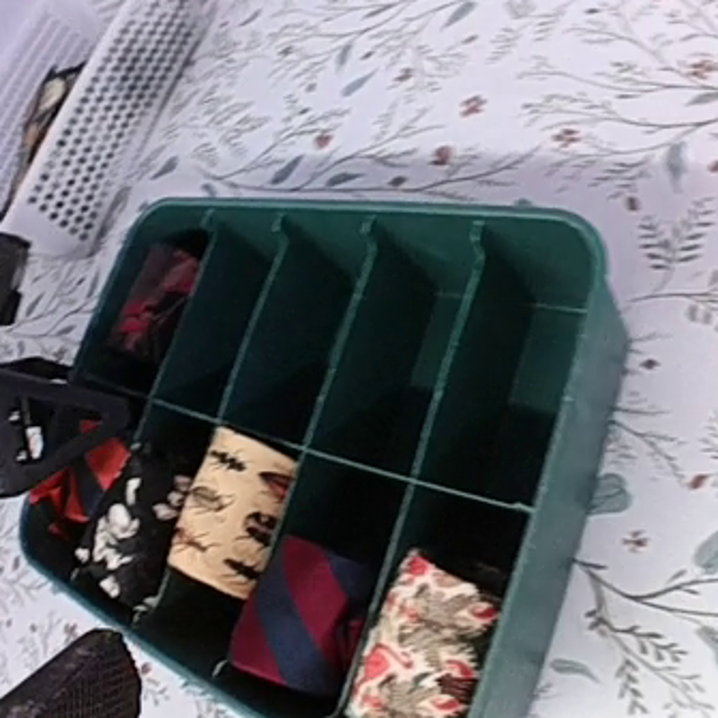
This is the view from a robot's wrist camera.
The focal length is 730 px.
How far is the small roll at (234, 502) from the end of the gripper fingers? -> 24.4 cm
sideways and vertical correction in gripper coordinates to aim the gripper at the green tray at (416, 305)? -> left 1.0 cm; down 8.3 cm
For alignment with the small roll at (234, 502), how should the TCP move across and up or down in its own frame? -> left 9.2 cm; down 13.2 cm
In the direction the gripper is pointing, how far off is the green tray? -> 28.7 cm
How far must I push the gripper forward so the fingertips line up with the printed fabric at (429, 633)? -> 10.8 cm
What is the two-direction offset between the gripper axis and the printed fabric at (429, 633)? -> left 0.3 cm; down 12.8 cm
